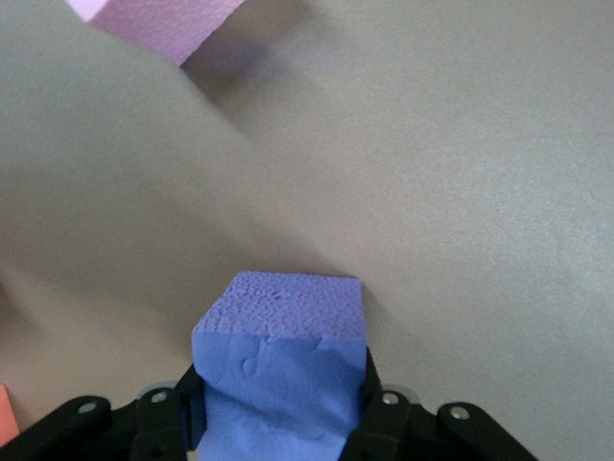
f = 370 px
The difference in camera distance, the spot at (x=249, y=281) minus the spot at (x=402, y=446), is 7.2cm.
